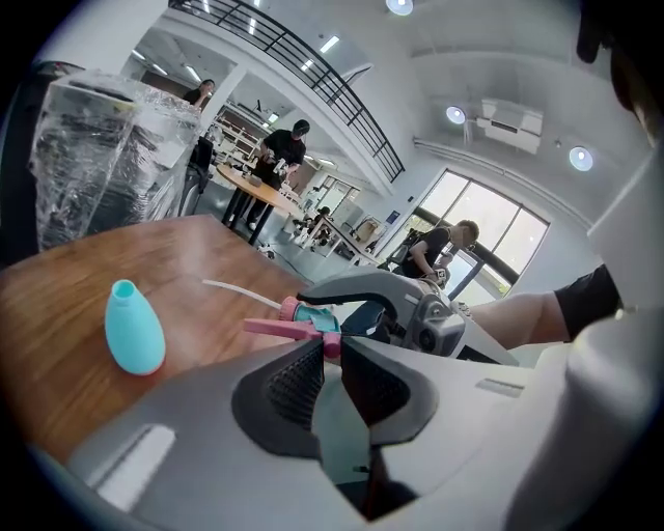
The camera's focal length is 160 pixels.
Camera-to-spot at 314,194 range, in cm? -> Approx. 493 cm
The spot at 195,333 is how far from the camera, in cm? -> Approx. 21 cm
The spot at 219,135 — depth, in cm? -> Approx. 228 cm
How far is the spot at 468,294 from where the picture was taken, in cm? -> Approx. 295 cm
